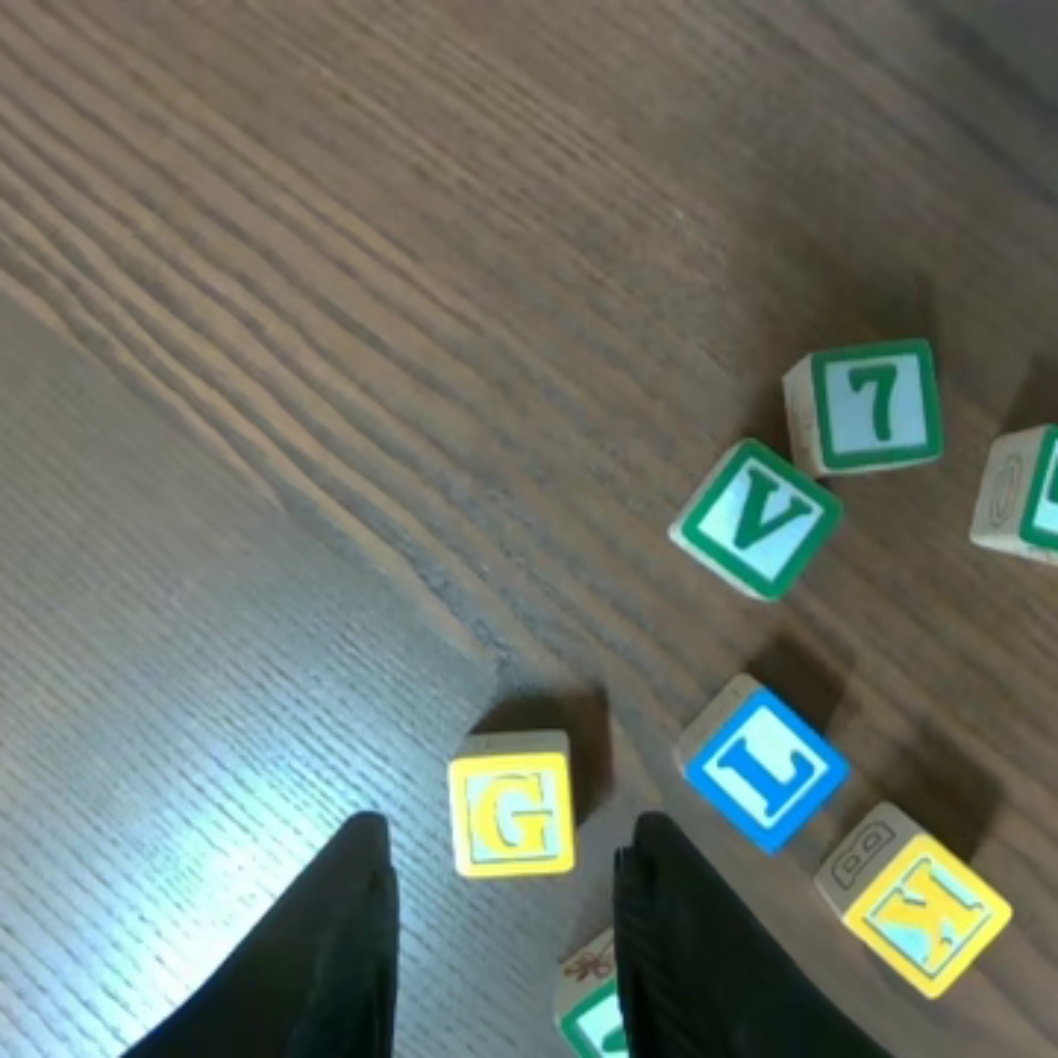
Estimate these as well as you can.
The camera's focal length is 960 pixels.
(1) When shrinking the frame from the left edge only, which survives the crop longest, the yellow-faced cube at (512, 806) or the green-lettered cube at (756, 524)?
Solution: the green-lettered cube
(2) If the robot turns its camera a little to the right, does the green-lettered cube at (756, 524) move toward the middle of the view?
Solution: yes
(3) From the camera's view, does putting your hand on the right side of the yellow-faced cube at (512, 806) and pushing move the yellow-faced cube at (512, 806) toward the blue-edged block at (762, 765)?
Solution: no
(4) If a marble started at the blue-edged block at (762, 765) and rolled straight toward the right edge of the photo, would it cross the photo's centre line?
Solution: no
